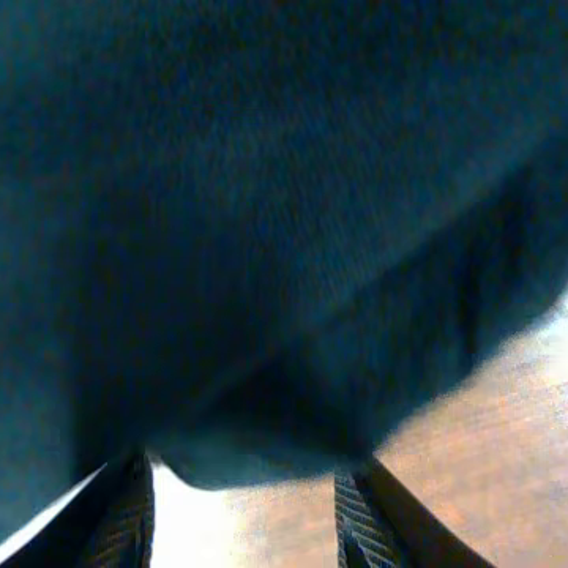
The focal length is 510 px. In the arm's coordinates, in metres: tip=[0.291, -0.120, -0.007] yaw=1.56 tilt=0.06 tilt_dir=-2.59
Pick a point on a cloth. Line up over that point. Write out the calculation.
Cloth: pixel (177, 227)
Where the gripper would land: (245, 447)
Error right in the picture ~ -0.011 m
Error up in the picture ~ 0.044 m
Picture right, in the arm's axes = (cos(yaw), sin(yaw)) = (cos(1.56), sin(1.56)) = (0.011, 1.000)
Picture up, in the arm's axes = (-sin(yaw), cos(yaw)) = (-1.000, 0.011)
Move = error right * picture right + error up * picture up = -0.011 * (0.011, 1.000) + 0.044 * (-1.000, 0.011) = (-0.044, -0.011) m
New position = tip + move = (0.291, -0.120) + (-0.044, -0.011) = (0.247, -0.131) m
Distance to move = sqrt((-0.044)**2 + (-0.011)**2) = 0.045 m
Lined up before moving (within 0.02 m)? 0.045 >= 0.02, so no
